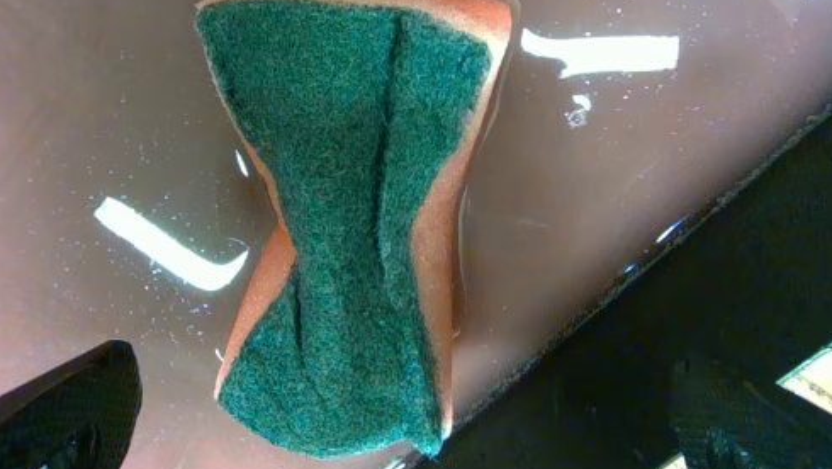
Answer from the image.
Is the dark red tray at (34, 124) positioned to the left or right of the gripper in this frame? Tell me briefly.
Left, judging by the image.

how far do I still have to push forward to be even with the dark red tray at (34, 124)
In cm, please. Tell me briefly.
Still 3.6 cm.

distance gripper fingertips→the green-faced sponge at (347, 211) in cm? Tell me briefly.
I'd put it at 2.9 cm.

To get the dark red tray at (34, 124) straight ahead of the gripper, up or down in its camera view? Tell me briefly.
Go up.

